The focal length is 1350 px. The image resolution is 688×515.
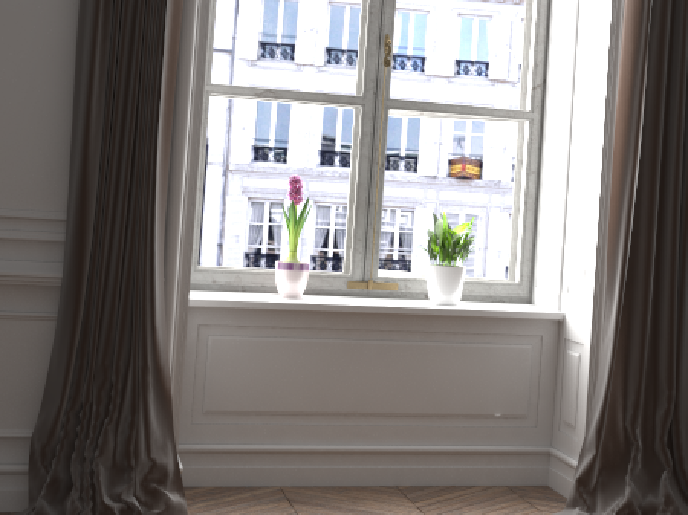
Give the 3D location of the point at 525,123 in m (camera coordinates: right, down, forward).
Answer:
(0.78, -0.58, 5.78)

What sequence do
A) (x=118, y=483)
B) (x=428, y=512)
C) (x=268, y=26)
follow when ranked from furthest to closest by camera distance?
(x=268, y=26), (x=428, y=512), (x=118, y=483)

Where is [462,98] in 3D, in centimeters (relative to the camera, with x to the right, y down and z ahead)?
(74, -100, 846)

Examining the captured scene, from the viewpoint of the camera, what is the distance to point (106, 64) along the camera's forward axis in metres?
4.58

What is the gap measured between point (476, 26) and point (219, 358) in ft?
13.1

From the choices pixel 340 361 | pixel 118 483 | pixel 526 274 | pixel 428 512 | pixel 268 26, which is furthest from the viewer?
pixel 268 26

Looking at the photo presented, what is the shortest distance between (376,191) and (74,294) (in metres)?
1.43

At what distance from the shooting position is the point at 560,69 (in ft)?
17.9

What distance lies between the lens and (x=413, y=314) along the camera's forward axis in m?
5.20

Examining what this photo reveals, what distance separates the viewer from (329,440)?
206 inches

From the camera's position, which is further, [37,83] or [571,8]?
[571,8]

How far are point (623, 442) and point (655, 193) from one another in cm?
92

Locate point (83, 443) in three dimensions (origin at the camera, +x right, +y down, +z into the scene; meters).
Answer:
(-0.83, 0.60, 4.56)

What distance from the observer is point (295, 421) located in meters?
5.20

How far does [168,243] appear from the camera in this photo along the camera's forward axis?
4.67m

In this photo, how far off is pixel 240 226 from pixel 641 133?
3.87 m

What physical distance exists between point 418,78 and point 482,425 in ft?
11.7

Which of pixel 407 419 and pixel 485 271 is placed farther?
pixel 485 271

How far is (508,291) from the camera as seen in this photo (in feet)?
18.5

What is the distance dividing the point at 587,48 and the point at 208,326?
180cm

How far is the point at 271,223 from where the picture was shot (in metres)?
8.37

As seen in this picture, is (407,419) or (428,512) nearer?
(428,512)

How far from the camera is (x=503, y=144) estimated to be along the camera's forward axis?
8.47 meters
